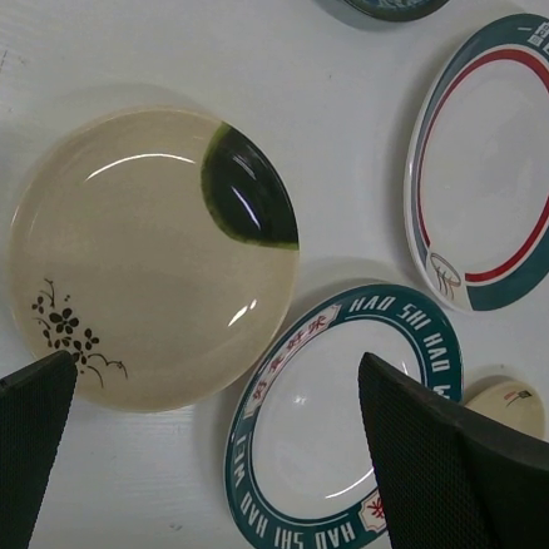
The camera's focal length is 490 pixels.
Imagine wiping the image blank with a sideways stroke beginning at the left border. Does the round cream flower-marked plate seen at 153,251 vanish ahead of the centre point?
[A] no [B] yes
[B]
Is a small rightward camera yaw a good way to centre the white teal-rimmed plate seen at 504,143?
[A] no [B] yes
[B]
